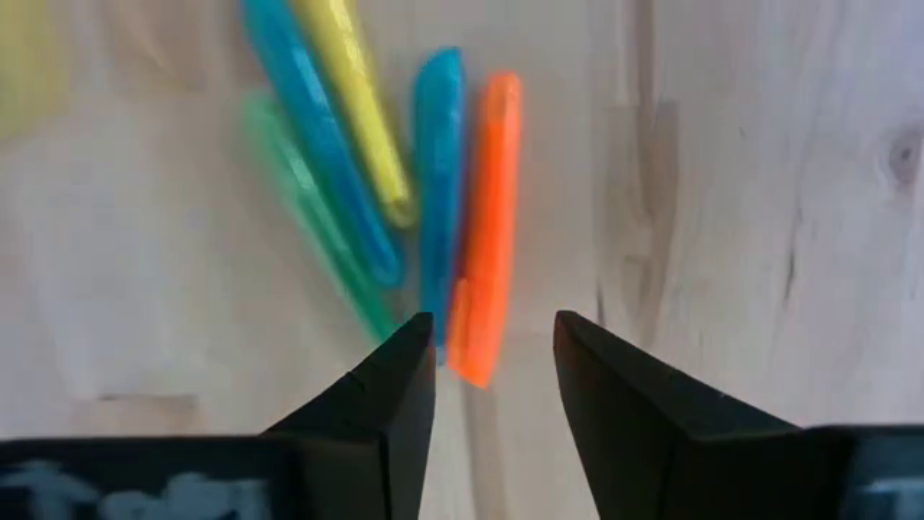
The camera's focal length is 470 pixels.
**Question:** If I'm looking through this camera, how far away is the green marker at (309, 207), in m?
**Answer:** 0.133 m

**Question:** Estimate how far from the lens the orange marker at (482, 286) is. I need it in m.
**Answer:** 0.133 m

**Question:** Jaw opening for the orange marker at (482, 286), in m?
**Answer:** 0.013 m

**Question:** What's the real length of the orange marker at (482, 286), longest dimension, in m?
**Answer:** 0.088 m

